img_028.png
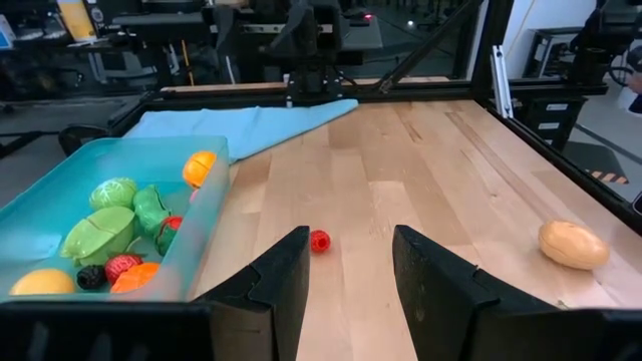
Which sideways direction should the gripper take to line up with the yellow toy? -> left
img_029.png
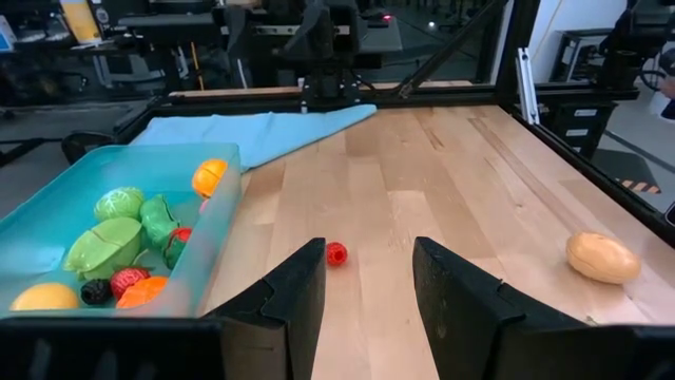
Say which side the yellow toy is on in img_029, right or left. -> left
